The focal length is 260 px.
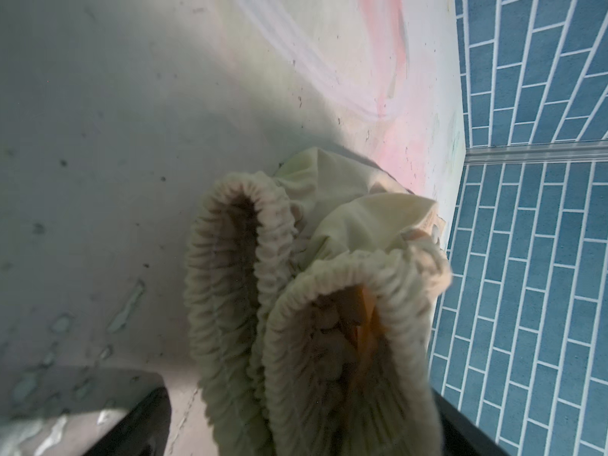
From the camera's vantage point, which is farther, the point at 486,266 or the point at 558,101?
the point at 486,266

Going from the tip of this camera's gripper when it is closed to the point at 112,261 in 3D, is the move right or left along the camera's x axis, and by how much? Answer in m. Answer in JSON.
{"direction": "left", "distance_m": 0.053}

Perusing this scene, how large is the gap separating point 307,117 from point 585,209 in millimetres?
847

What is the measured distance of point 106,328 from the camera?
7.4cm

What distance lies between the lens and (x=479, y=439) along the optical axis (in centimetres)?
6.6

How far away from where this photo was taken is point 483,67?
530 millimetres

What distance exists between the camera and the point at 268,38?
11.8 cm

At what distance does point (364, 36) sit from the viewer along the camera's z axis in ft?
0.627

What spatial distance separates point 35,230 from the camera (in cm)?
6.1

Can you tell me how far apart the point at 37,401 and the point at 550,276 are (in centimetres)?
91.9

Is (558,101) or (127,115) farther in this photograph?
(558,101)

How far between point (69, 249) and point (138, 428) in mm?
51

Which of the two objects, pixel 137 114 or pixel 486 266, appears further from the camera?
pixel 486 266

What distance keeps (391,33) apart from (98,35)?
9.11 inches

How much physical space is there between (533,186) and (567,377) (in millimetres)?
444

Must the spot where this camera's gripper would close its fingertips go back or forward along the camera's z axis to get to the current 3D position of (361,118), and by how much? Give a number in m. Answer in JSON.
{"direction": "forward", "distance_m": 0.113}

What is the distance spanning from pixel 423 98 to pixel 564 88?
1.325 feet

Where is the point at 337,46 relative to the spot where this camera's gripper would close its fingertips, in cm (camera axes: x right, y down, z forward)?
(2.5, -16.0, 7.5)

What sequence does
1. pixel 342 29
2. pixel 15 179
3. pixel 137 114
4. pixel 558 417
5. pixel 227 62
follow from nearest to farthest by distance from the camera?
1. pixel 15 179
2. pixel 137 114
3. pixel 227 62
4. pixel 342 29
5. pixel 558 417

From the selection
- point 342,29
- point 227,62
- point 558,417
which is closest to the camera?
point 227,62

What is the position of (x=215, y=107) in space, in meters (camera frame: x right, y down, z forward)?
(-0.034, -0.043, 0.099)

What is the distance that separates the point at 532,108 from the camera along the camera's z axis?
1.951ft

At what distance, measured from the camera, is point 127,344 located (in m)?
0.079

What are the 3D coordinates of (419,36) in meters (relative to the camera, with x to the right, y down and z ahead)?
(0.122, -0.189, 0.295)

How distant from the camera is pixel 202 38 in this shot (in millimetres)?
93

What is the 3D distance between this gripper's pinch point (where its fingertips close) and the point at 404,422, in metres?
0.043

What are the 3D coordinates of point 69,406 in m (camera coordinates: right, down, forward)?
(-0.069, 0.049, 0.068)
